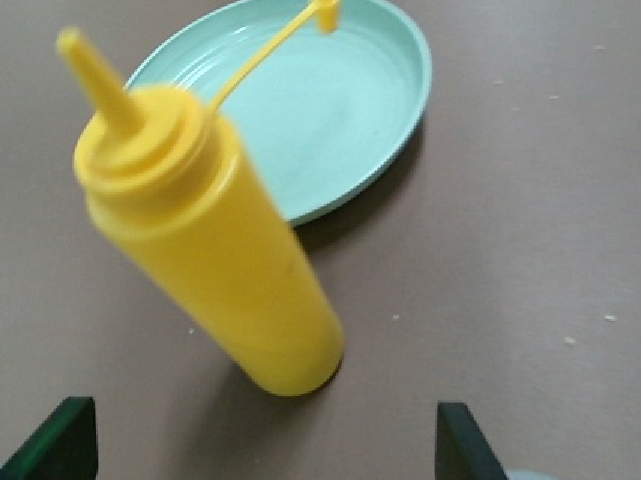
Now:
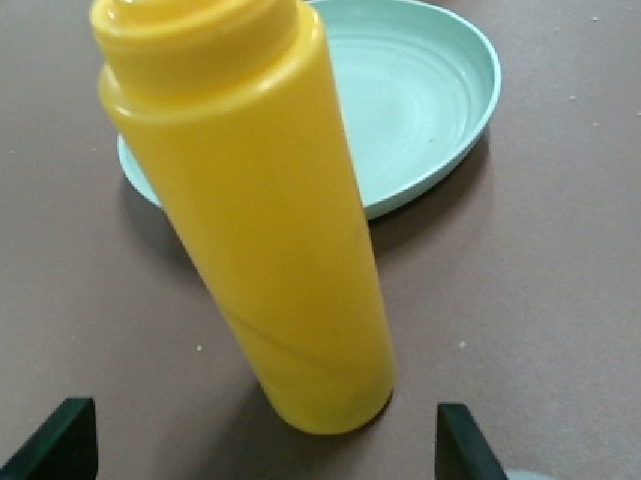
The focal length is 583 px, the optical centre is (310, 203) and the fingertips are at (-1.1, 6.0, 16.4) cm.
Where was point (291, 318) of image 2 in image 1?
[252, 331]
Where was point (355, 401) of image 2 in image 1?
[311, 372]
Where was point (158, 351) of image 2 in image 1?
[158, 336]
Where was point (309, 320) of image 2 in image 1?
[264, 330]
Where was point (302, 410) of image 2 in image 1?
[272, 380]
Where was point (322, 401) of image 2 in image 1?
[285, 374]
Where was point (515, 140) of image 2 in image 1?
[447, 124]
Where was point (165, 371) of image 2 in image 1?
[165, 352]
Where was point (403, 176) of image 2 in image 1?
[351, 171]
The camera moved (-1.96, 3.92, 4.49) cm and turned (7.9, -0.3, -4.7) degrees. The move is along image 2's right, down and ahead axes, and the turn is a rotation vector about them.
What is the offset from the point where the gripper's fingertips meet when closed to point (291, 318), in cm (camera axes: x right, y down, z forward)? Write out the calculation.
In image 1: (252, 331)
Lens distortion: small
With the camera's turn undone = (252, 331) rotated by (-7.9, 0.3, 4.7) degrees = (239, 413)
Shift in y = 413 - 318 = 95 px
Pixels from centre = 413 - 203 = 210 px
Depth = (focal length * move down - pixels from centre * move ahead) / shift = (583 * 3.92 - 210 * 4.49) / 95 = (2285.36 - 942.9) / 95 = 1342.46 / 95 = 14.1 cm
Right of the camera = (x - centre x) * depth / focal length = (291 - 310) * 14.1 / 583 = -0.5 cm
Down from the camera = (y - centre y) * depth / focal length = (318 - 203) * 14.1 / 583 = 2.8 cm
Offset = (right, down, depth) - fingertips = (-0.5, 2.8, 14.1) - (-1.1, 6.0, 16.4) = (0.6, -3.2, -2.3) cm
Between the fingers? no
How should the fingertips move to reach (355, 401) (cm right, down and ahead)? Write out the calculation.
In image 1: (311, 372)
Lens distortion: small
With the camera's turn undone = (311, 372) rotated by (-7.9, 0.3, 4.7) degrees = (296, 463)
Shift in y = 463 - 401 = 62 px
Pixels from centre = 463 - 203 = 260 px
Depth = (focal length * move down - pixels from centre * move ahead) / shift = (583 * 3.92 - 260 * 4.49) / 62 = (2285.36 - 1167.4) / 62 = 1117.96 / 62 = 18.0 cm
Right of the camera = (x - centre x) * depth / focal length = (355 - 310) * 18.0 / 583 = 1.4 cm
Down from the camera = (y - centre y) * depth / focal length = (401 - 203) * 18.0 / 583 = 6.1 cm
Offset = (right, down, depth) - fingertips = (1.4, 6.1, 18.0) - (-1.1, 6.0, 16.4) = (2.5, 0.1, 1.6) cm
Between the fingers? no
